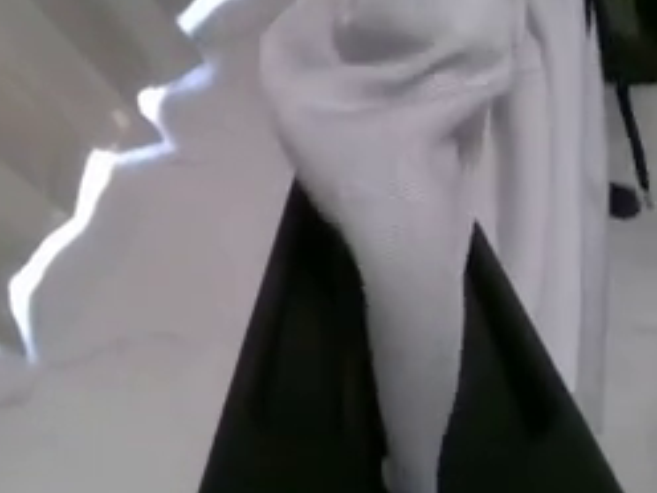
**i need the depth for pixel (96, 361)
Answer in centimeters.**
Pixel (96, 361) sits about 135.8 cm away.

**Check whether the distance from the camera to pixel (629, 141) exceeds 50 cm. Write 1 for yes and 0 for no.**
1

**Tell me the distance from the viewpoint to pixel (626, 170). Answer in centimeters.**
Pixel (626, 170) sits about 121.0 cm away.

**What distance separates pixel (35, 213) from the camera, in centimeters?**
I'd say 141.0 cm.

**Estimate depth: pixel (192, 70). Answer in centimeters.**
About 156.3 cm from the camera.

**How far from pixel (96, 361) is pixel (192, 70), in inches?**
The distance is about 22.0 in.

